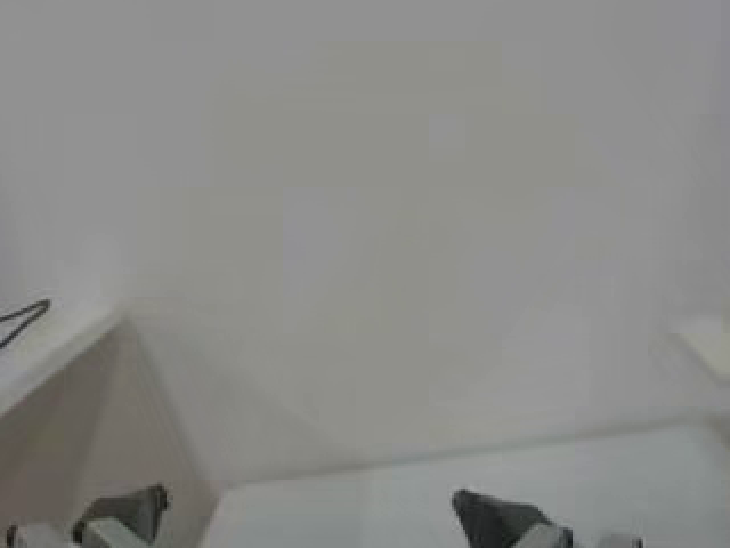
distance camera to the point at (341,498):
27 inches
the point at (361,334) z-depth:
28 inches
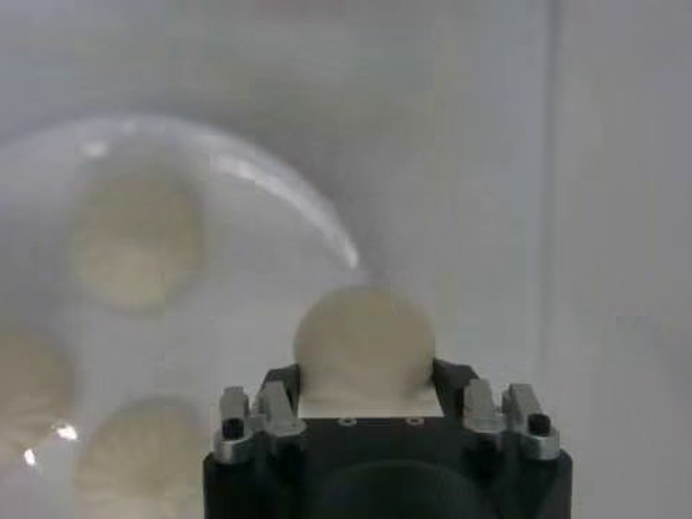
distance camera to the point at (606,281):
15 inches
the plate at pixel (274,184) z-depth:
13 inches
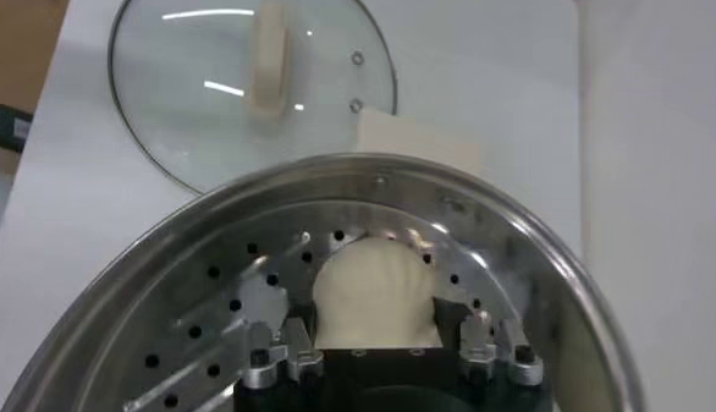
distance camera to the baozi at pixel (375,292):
9 inches
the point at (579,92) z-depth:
21 inches
